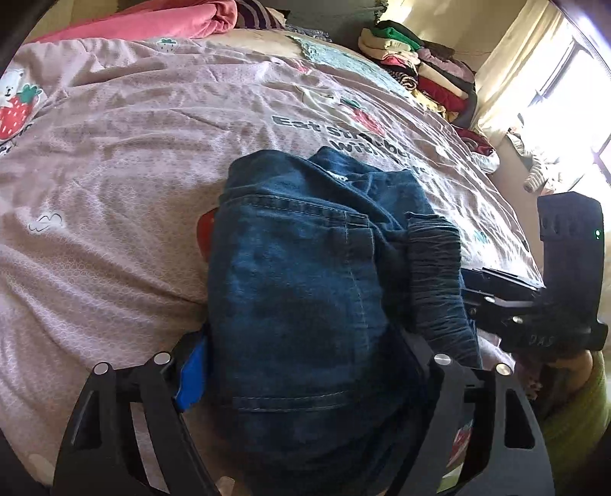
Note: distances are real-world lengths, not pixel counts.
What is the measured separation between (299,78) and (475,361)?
1.419ft

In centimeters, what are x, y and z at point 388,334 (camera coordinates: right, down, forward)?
(3.7, 3.7, 9.3)

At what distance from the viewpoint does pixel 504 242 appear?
0.277m

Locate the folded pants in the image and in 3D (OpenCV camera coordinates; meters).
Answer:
[306, 275], at (0.001, 0.010, 0.100)

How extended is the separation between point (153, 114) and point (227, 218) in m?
0.167

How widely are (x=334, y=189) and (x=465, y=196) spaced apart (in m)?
0.306

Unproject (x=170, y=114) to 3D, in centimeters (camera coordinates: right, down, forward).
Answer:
(-12.8, -13.2, 17.1)

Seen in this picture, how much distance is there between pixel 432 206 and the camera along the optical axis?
24.3cm

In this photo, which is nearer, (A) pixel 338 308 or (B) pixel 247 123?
(A) pixel 338 308

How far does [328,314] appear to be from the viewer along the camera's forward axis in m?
0.092

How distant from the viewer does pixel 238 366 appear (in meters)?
0.082

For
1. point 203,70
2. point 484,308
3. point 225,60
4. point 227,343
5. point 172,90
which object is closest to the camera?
point 227,343

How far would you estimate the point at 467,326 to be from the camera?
0.296 ft

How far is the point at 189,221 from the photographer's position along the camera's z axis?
13.1 centimetres

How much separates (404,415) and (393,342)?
0.115 feet

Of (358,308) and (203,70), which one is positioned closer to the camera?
(358,308)

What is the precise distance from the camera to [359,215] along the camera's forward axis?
119 millimetres

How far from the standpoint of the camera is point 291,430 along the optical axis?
7.0cm
